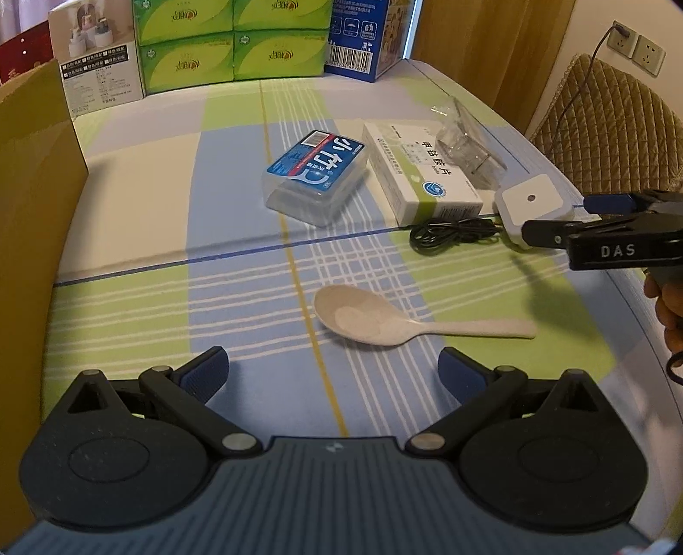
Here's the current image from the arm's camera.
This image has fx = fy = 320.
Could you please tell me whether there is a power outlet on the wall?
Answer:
Yes, there is.
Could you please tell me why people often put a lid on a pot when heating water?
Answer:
A lid keeps heat in, so the water boils sooner.
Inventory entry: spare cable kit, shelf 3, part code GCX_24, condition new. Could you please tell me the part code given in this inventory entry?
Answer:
The part code is GCX_24.
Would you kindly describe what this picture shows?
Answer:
A black gripper faces a pale spoon on a checked tablecloth, with small boxes, a black cable and other items behind it, and a hand holding a black device at the right.
What's nearer the camera in this picture, pixel <276, 178> or pixel <149, 147>?
Answer:
pixel <276, 178>
Is the separation between the tabletop at pixel <141, 238> and the camera under 90 mm?
Answer:
no
